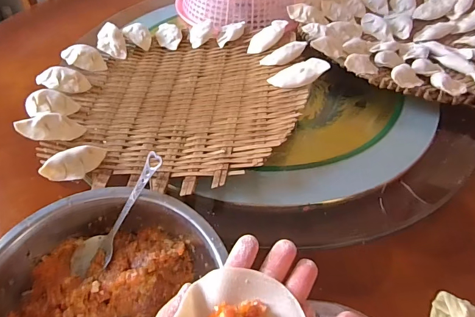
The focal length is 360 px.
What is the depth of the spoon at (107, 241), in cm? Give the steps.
Opposite edges: (162, 158), (74, 276)
Physical span across the view ≈ 15.3 cm
Span in the image = √((162 − 74)² + (276 − 158)²) = 147 px
Depth = focal length × physical span ÷ span in the image = 360 × 15.3 ÷ 147 = 37.5 cm
